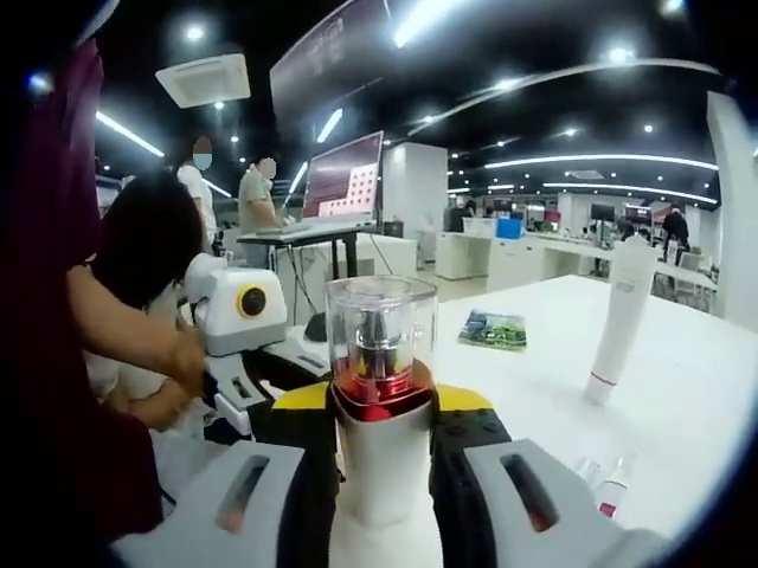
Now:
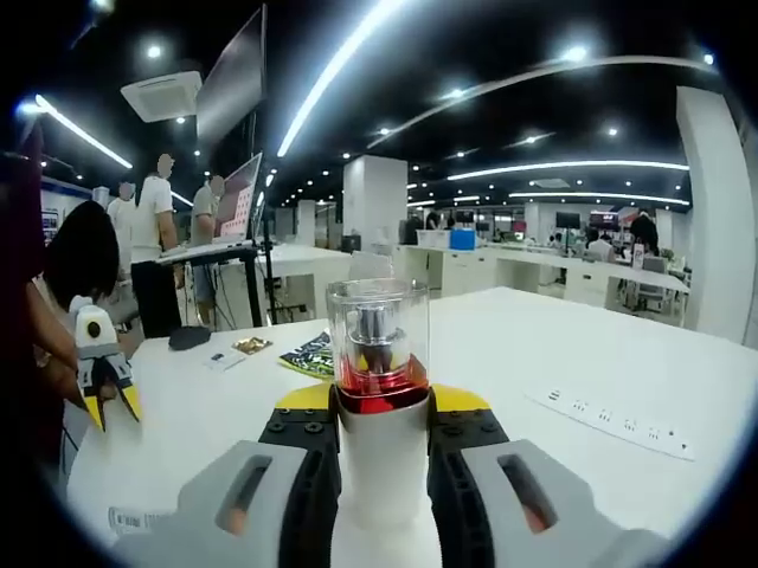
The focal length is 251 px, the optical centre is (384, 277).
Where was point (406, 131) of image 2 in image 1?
[449, 120]
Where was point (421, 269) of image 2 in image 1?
[463, 257]
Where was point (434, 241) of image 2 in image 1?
[480, 230]
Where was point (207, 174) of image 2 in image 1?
[243, 160]
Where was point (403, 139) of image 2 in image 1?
[445, 127]
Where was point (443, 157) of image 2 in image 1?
[482, 146]
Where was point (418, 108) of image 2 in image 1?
[461, 98]
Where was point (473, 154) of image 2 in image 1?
[511, 144]
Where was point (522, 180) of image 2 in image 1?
[558, 170]
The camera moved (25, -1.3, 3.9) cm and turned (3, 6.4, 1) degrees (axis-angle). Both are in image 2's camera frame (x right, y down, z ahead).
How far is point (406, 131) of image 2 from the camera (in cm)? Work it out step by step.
Same point in image 1: (449, 120)
Lens distortion: too large to triangulate
Depth ≈ 374.0 cm
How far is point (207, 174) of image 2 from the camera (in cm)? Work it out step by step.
Same point in image 1: (243, 160)
Lens distortion: too large to triangulate
Depth ≈ 391.3 cm
